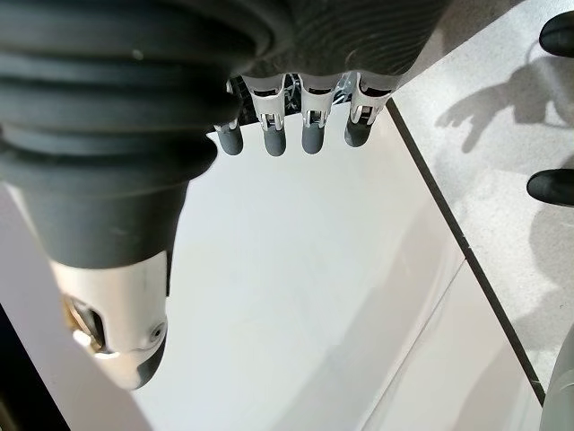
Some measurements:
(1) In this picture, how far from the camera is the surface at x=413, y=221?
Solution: 0.587 m
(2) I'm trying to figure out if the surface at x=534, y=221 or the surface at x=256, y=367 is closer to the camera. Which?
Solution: the surface at x=256, y=367
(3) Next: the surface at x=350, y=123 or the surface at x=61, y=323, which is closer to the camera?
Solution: the surface at x=350, y=123
